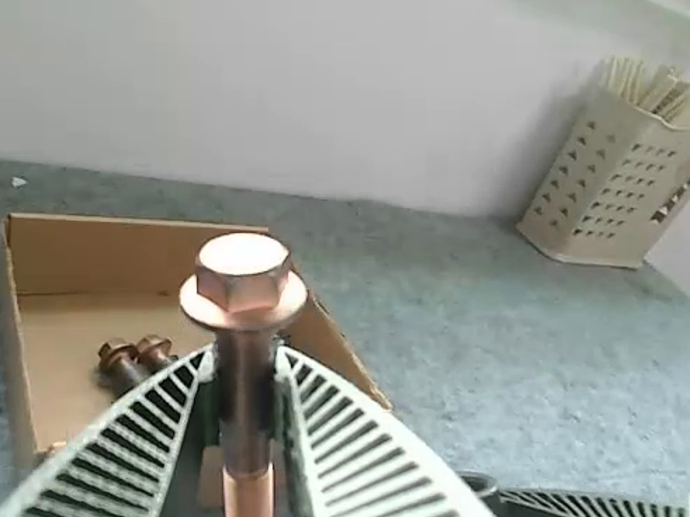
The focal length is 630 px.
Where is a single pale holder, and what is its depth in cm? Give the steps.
Position in the image: (613, 169)
Edge pixels: (577, 261), (658, 118)
Apparent size = sqrt((658 - 577)^2 + (261 - 118)^2) = 164 px
Real size ≈ 15.3 cm
Depth = focal length * real size / apparent size = 630 * 15.3 / 164 = 58.8 cm
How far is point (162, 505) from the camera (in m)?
0.09
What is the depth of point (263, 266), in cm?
10.7
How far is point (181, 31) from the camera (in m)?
0.44
